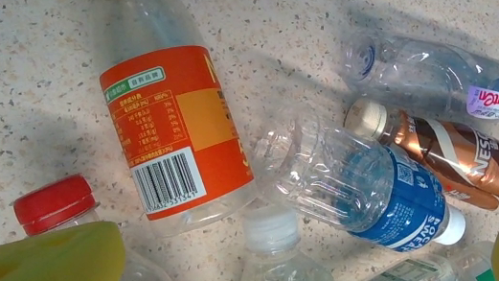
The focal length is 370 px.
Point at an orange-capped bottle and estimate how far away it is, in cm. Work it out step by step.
Pixel: (192, 174)
Endpoints: (104, 93), (209, 56)
Span in the image = √((209 - 104)² + (93 - 56)²) = 111 px
Actual span ≈ 5.3 cm
Depth = focal length · actual span / span in the image = 370 · 5.3 / 111 = 17.7 cm
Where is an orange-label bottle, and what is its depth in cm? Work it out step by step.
Pixel: (170, 115)
Endpoints: (148, 53), (202, 202)
Span in the image = √((202 - 148)² + (202 - 53)²) = 158 px
Actual span ≈ 7.4 cm
Depth = focal length · actual span / span in the image = 370 · 7.4 / 158 = 17.3 cm
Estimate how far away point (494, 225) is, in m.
0.354
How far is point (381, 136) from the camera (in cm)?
26.4
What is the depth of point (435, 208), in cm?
23.7
